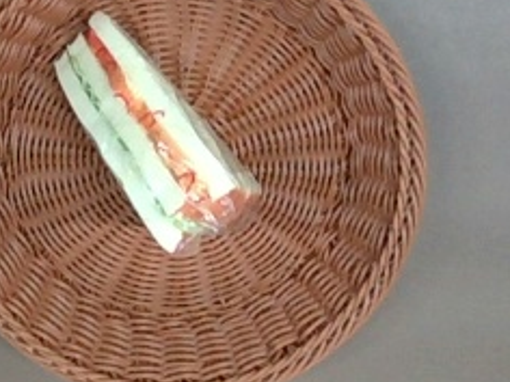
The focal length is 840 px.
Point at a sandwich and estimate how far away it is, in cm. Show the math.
Location: (152, 132)
Opposite edges: (105, 166), (185, 99)
Apparent size = sqrt((185 - 105)**2 + (166 - 99)**2) = 104 px
Real size ~ 5.6 cm
Distance from the camera = focal length * real size / apparent size = 840 * 5.6 / 104 = 45.2 cm
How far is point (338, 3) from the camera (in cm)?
47.4
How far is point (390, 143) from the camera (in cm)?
50.3
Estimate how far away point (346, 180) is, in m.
0.54
